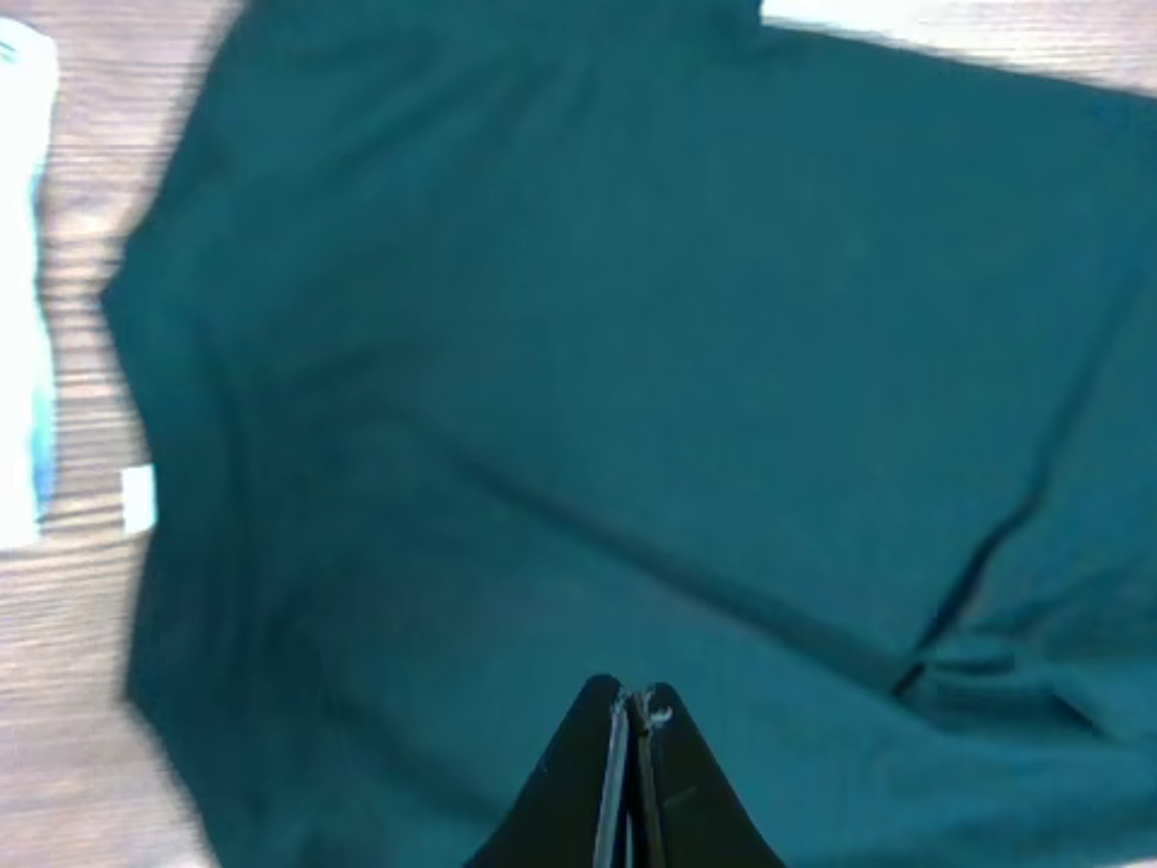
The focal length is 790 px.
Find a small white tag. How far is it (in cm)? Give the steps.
Position in the image: (138, 497)
Edge pixels: (136, 466), (140, 531)
Span in the image = √((140 − 136)² + (531 − 466)²) = 65 px
Real span ≈ 2.8 cm
Distance from the camera = focal length × real span ÷ span in the image = 790 × 2.8 ÷ 65 = 34.0 cm
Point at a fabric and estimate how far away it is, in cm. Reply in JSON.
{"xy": [791, 372], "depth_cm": 36.8}
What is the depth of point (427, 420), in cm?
34.2
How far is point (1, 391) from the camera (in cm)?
28.9
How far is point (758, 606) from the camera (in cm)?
36.8
